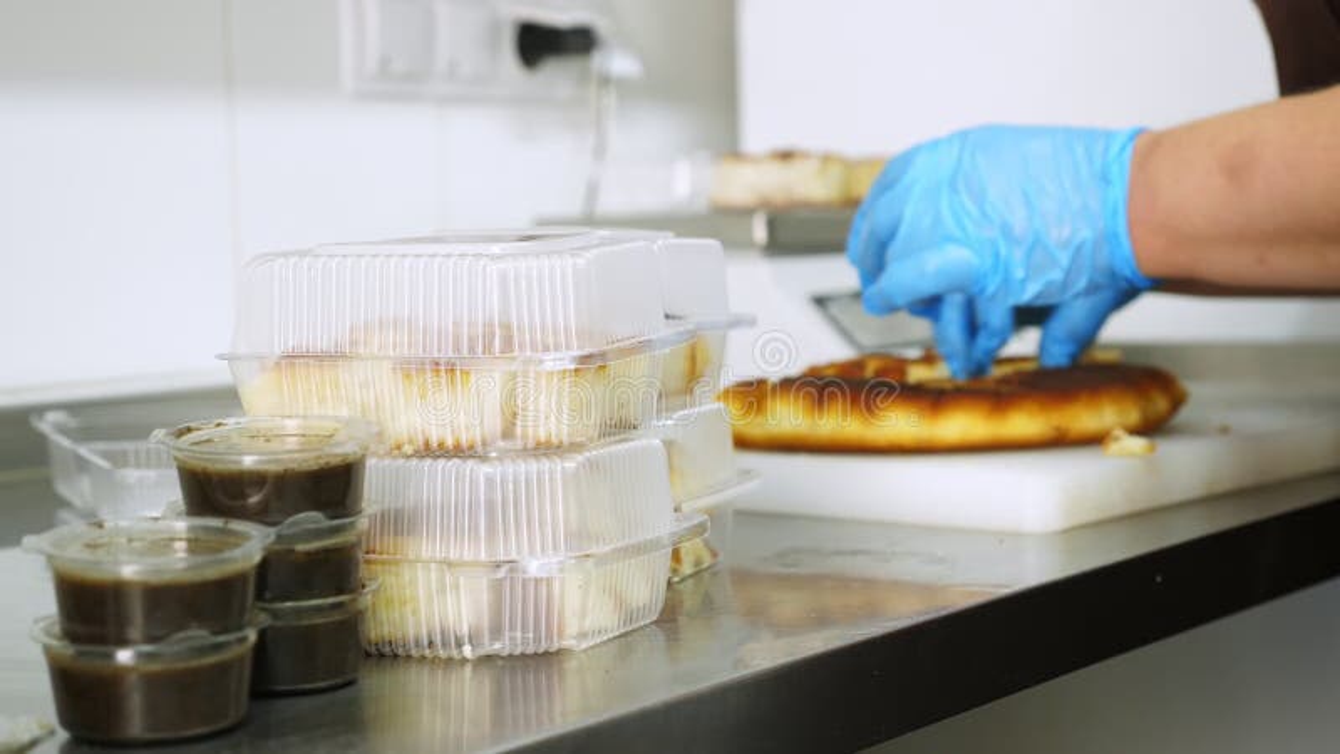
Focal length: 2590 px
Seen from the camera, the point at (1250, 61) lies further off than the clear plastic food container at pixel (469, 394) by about 0.82m.
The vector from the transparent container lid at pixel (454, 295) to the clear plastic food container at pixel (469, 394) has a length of 0.04m.
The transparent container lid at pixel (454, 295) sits 0.95m from the camera.
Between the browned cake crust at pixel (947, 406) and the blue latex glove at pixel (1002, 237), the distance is 0.15m.
